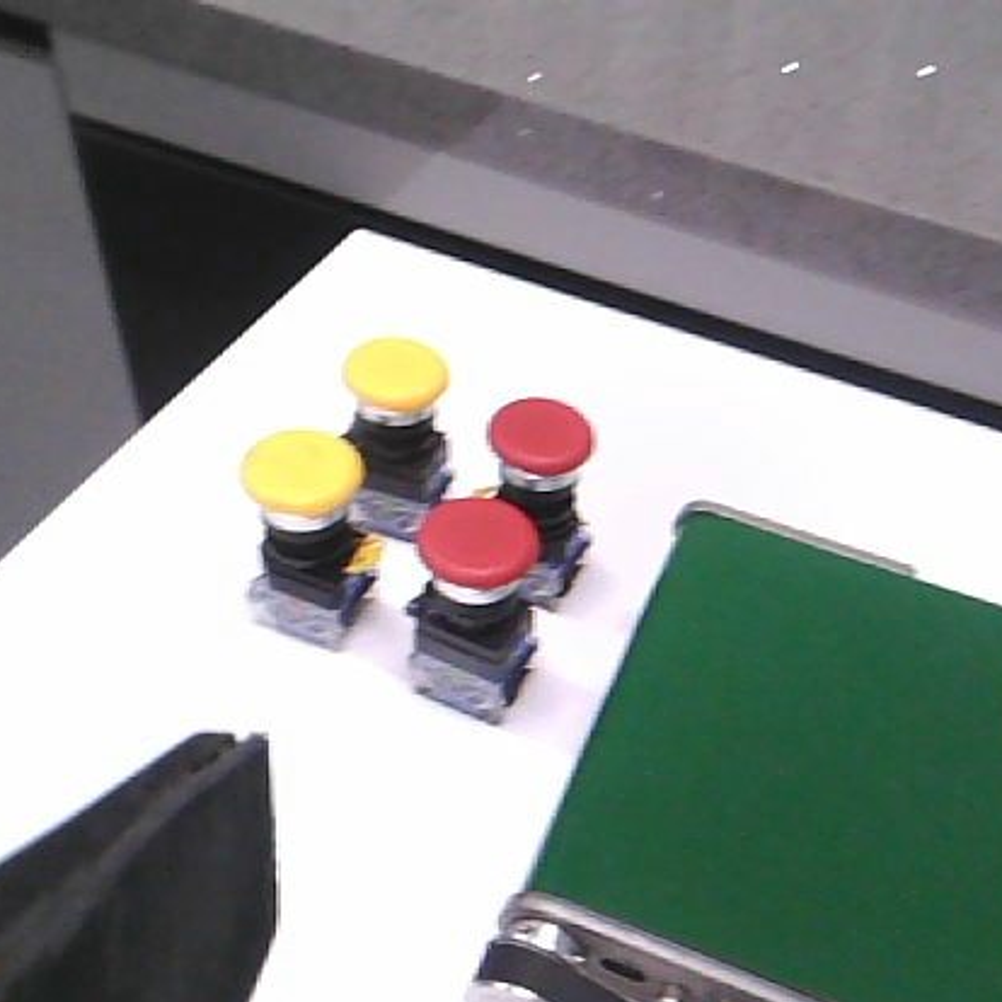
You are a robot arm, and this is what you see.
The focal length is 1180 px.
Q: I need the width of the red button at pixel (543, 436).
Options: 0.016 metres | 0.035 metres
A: 0.035 metres
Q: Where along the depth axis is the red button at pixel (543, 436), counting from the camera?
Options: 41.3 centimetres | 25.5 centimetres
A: 41.3 centimetres
